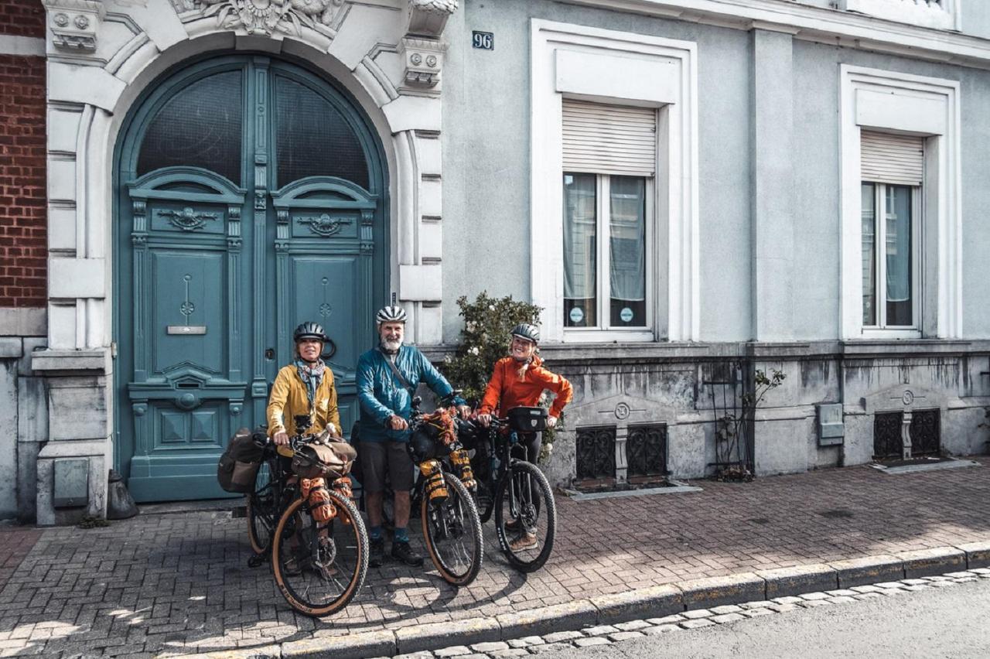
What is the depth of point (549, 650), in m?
4.586
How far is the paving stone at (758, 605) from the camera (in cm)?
531.2
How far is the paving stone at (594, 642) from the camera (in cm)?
466.8
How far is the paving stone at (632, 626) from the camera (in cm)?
494.5
